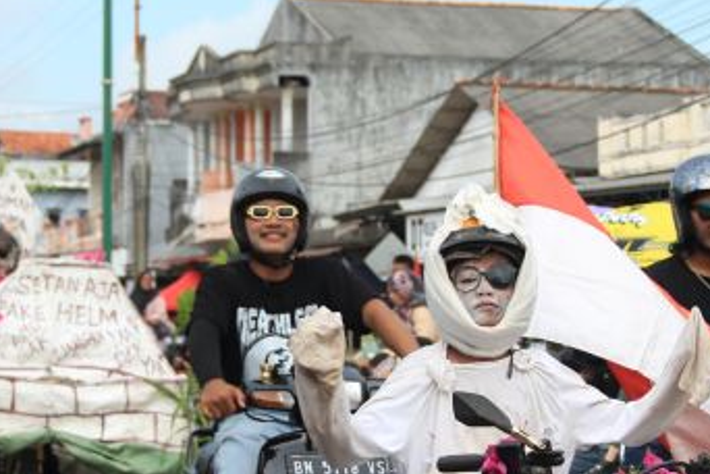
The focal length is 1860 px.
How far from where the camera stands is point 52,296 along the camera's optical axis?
10643 mm

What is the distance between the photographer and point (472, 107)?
3714 centimetres

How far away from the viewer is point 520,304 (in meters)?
4.87

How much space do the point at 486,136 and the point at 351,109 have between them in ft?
38.3

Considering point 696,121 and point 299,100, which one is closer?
point 696,121

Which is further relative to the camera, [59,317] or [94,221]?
[94,221]

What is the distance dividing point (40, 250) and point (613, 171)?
20930mm

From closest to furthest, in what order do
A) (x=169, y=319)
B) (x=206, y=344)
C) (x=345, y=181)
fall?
1. (x=206, y=344)
2. (x=169, y=319)
3. (x=345, y=181)

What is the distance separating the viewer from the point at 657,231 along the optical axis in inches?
610

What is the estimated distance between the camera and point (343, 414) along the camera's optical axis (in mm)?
4491

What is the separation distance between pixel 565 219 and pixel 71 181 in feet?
231

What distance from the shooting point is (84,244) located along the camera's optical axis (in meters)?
64.5

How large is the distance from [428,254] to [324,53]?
142 feet

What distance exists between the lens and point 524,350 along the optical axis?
5.01 metres

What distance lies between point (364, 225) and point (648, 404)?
123 ft

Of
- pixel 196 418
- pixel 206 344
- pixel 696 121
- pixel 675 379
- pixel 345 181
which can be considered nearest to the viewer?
pixel 675 379

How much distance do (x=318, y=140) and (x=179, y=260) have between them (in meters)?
6.00

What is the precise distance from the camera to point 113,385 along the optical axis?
1038 cm

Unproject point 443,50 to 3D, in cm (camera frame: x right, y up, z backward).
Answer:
(238, 500, -5032)

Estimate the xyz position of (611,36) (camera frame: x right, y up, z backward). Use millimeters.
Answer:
(7159, 5588, -52113)

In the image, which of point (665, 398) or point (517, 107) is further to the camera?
point (517, 107)

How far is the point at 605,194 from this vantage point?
32.7 m

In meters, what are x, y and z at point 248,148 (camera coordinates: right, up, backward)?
(-2.93, 2.41, -51.18)
